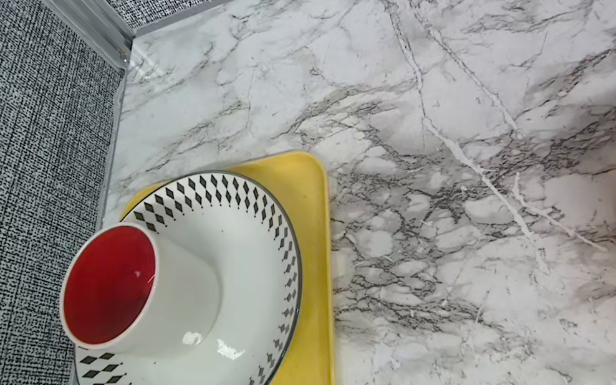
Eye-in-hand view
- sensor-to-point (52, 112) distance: 49.1 cm.
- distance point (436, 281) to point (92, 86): 48.3 cm.
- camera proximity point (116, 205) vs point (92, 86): Point (116, 205).
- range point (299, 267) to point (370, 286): 5.8 cm.
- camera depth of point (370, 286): 31.2 cm.
